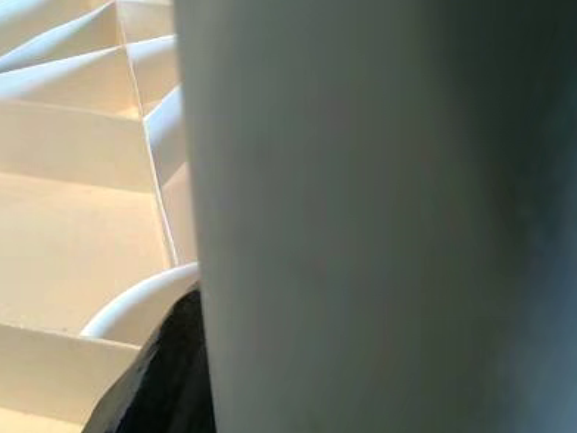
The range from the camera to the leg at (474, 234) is 4.7 cm.
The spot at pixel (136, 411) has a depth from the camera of 6.1 cm.
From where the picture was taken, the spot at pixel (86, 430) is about 6.6 cm away.
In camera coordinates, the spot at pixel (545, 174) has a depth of 4.4 cm.
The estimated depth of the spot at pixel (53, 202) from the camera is 22.9 cm.
